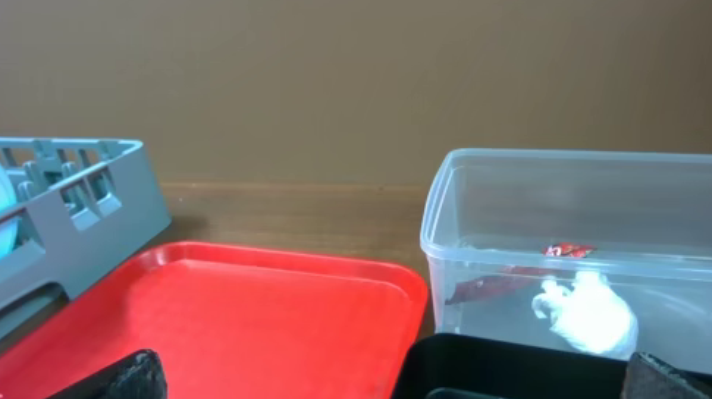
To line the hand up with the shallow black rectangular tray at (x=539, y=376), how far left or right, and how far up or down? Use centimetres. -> 9.2 centimetres to the right, 15.6 centimetres down.
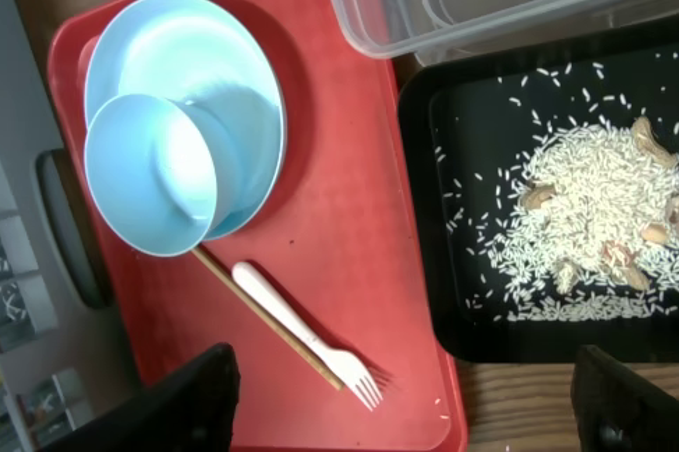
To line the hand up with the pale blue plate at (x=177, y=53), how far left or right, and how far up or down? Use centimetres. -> 17.7 centimetres to the left, 3.0 centimetres up.
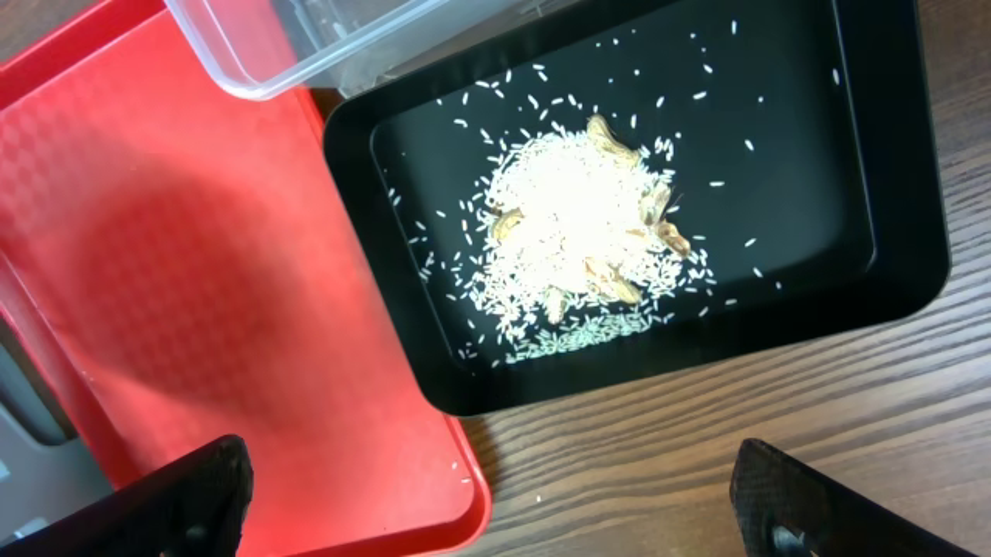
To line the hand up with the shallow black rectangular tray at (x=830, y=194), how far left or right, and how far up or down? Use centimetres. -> 17.5 centimetres to the right, 0.3 centimetres up.
